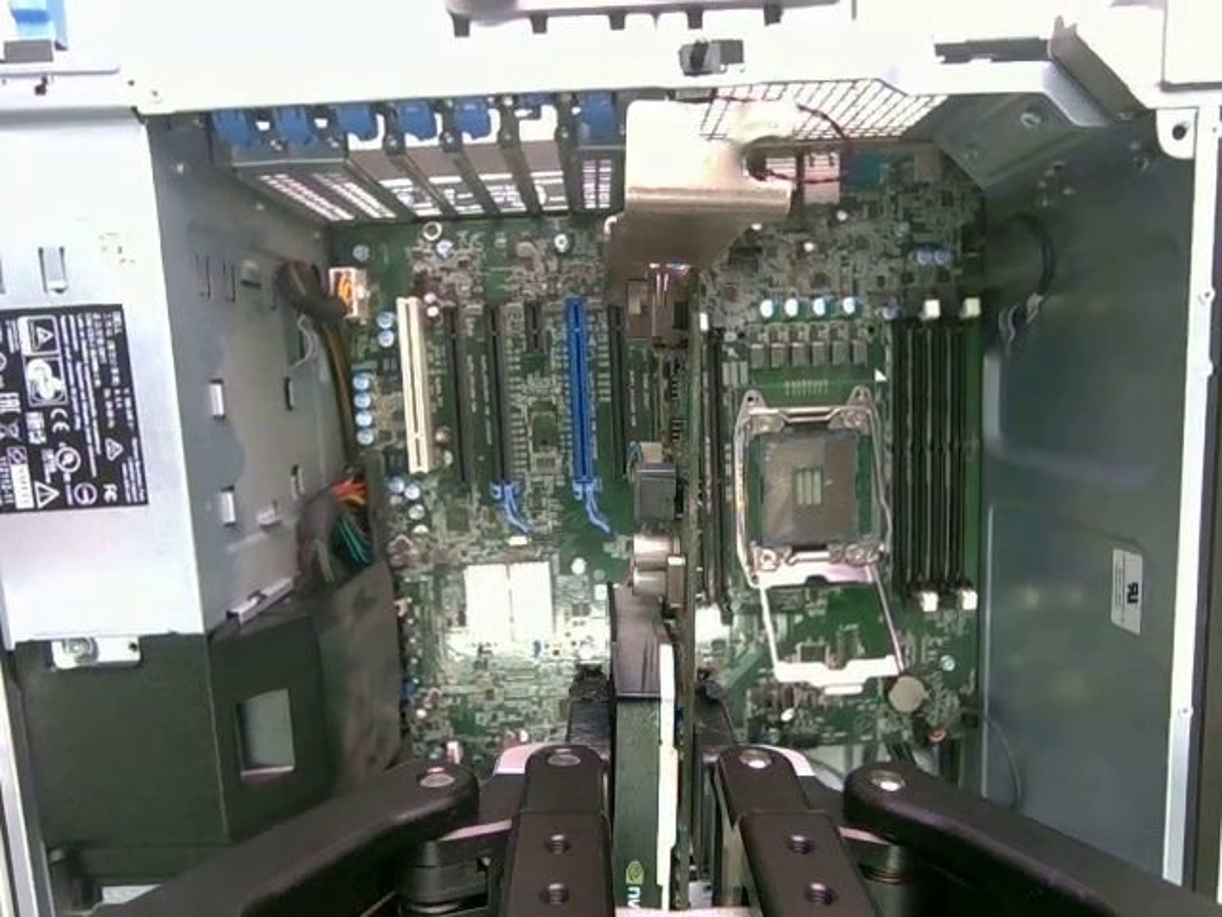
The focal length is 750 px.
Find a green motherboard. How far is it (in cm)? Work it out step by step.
Location: (440, 679)
Opposite edges: (385, 515), (978, 436)
Apparent span = √((978 - 385)² + (515 - 436)²) = 598 px
Actual span ≈ 30.8 cm
Distance = focal length × actual span / apparent span = 750 × 30.8 / 598 = 38.6 cm
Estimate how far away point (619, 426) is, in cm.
37.8
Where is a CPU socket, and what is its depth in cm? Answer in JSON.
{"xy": [808, 476], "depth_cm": 38.6}
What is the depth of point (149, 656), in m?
0.246
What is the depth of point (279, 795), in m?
0.270
